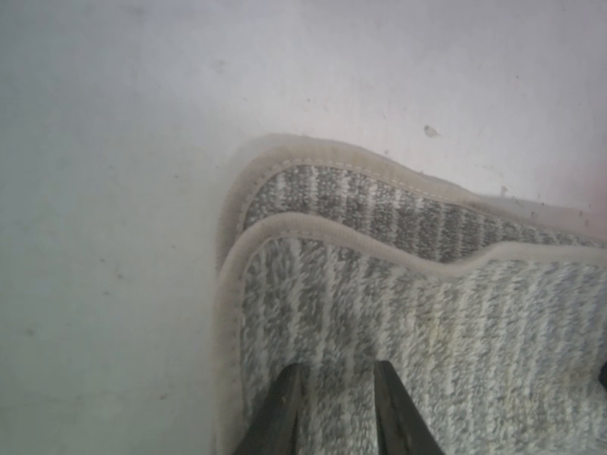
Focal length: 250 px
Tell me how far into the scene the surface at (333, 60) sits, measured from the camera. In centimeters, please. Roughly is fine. 9 centimeters.
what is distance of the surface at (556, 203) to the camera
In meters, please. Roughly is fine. 0.14 meters.
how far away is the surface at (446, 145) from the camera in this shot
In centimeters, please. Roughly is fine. 11 centimeters.
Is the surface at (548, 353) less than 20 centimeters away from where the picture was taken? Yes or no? Yes.
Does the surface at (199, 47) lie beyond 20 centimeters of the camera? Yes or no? No.
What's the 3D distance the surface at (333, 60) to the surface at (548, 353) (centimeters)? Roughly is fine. 17 centimeters.
